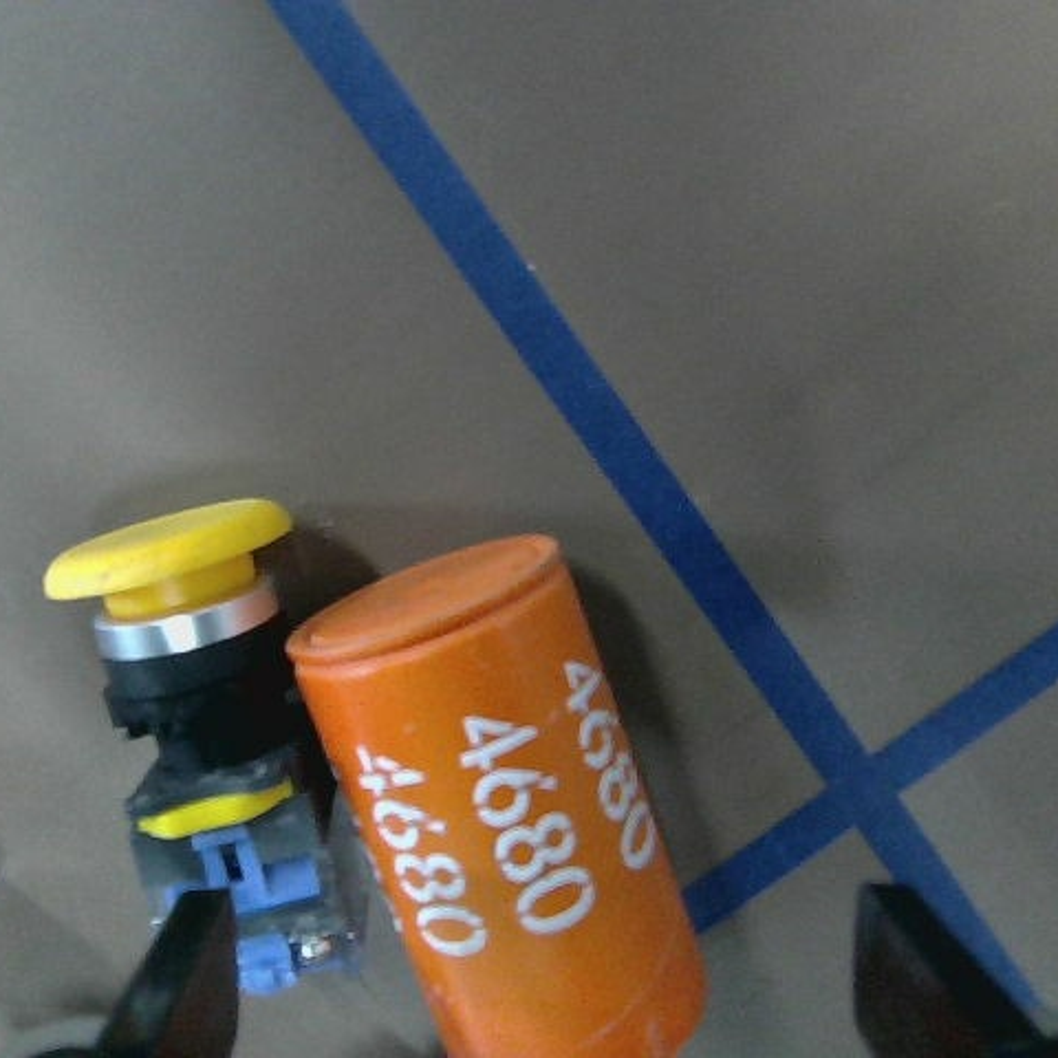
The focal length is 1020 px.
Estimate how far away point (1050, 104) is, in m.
0.179
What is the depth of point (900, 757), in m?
0.198
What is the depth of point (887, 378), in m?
0.186
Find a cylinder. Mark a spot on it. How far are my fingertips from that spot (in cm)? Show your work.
Where the fingertips would meet: pixel (549, 899), depth ≈ 16.0 cm
Cylinder: pixel (452, 682), depth ≈ 14.8 cm
Ahead = object depth − fingertip depth = 14.8 − 16.0 = -1.2 cm
Right of the fingertips ≈ -1.5 cm
Down from the fingertips ≈ -3.6 cm
Total distance = √(ahead² + right² + down²) = √((-1.2)² + (-1.5)² + (-3.6)²) = 4.1 cm
